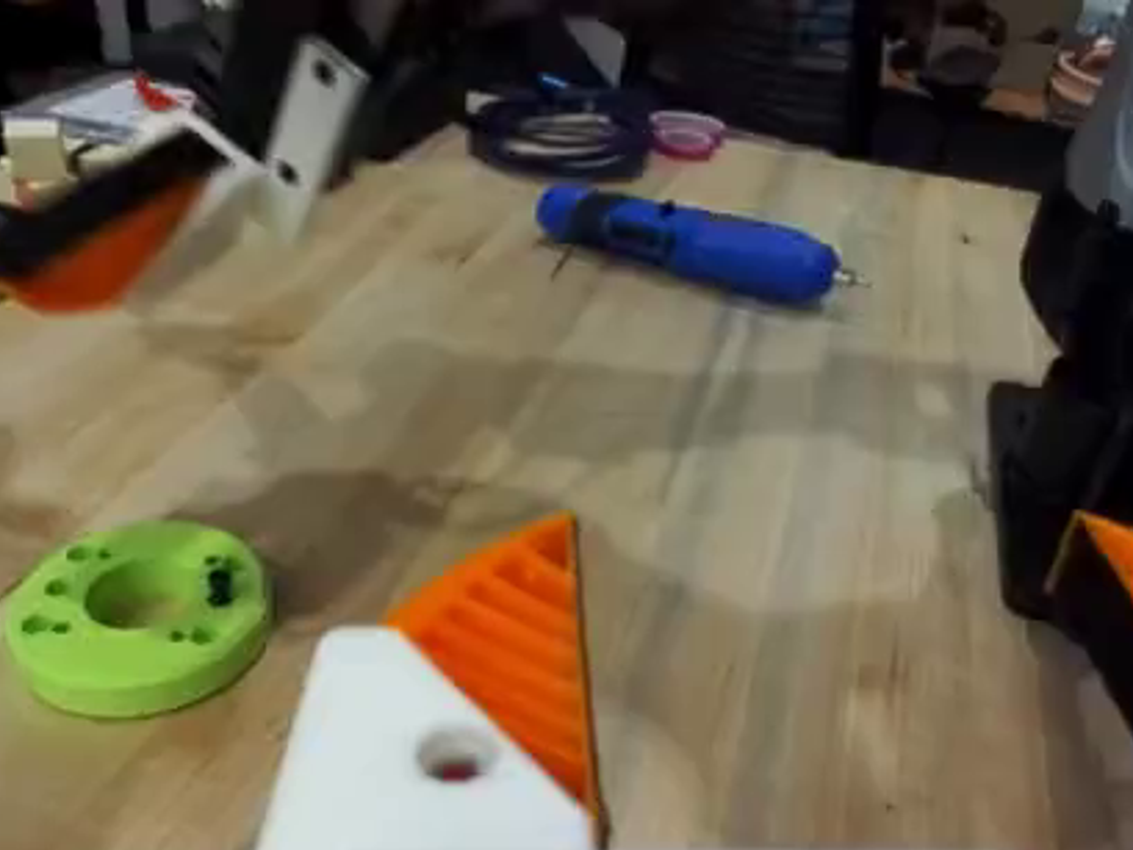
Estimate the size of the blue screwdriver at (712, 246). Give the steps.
True span ≈ 22.7 cm
Opposite edges: (538, 203), (861, 284)
Span in the image = √((861 − 538)² + (284 − 203)²) = 333 px
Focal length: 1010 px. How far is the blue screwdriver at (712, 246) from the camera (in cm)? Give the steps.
Distance = focal length × true span / span in the image = 1010 × 22.7 / 333 = 68.8 cm
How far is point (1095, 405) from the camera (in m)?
0.42
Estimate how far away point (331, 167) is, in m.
0.32
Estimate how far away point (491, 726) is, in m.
0.12
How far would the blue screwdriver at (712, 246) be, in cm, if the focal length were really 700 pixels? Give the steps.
Distance = focal length × true span / span in the image = 700 × 22.7 / 333 = 47.7 cm
